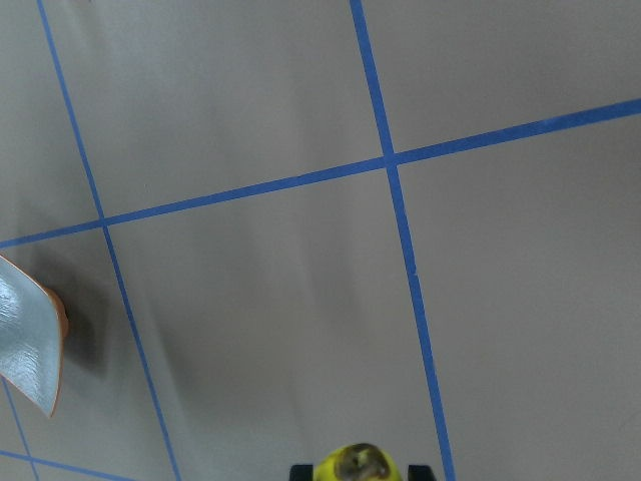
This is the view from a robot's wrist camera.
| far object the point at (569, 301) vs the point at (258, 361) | the point at (258, 361) |
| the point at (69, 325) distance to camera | 69.2 cm |
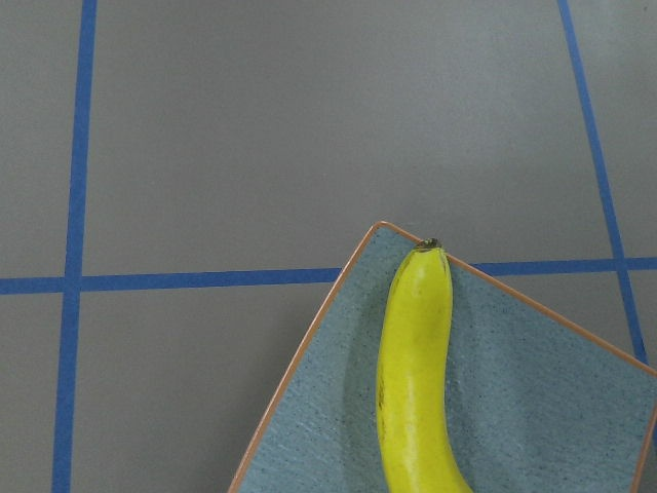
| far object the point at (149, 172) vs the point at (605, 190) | the point at (605, 190) |
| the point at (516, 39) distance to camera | 41.8 cm |
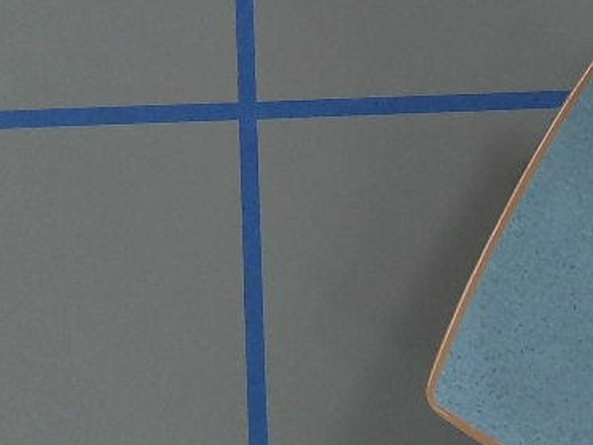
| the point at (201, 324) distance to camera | 41.7 cm |
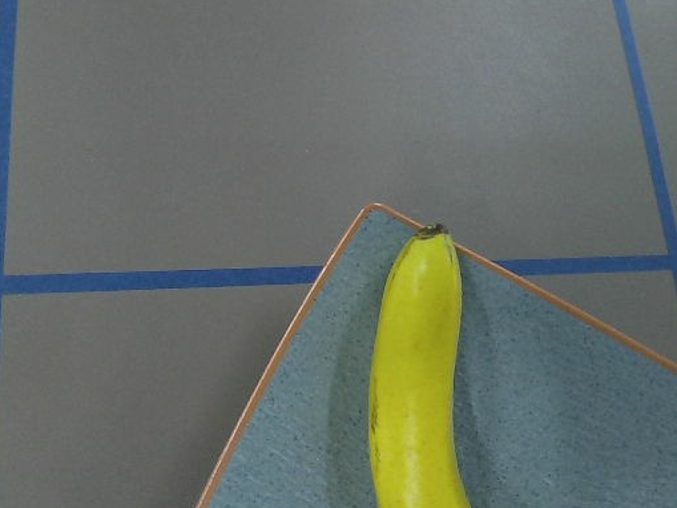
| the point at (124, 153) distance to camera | 34.7 cm |
